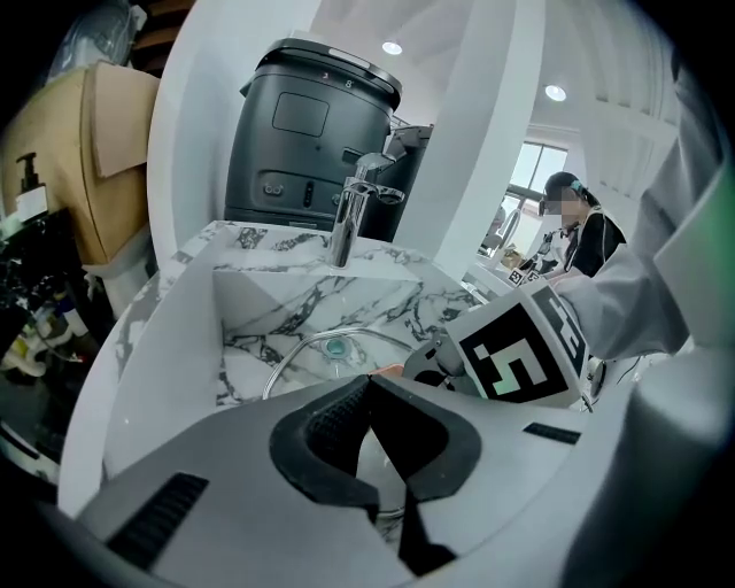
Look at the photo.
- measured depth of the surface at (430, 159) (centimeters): 50.6
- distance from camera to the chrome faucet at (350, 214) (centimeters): 25.8
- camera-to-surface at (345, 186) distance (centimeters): 24.1
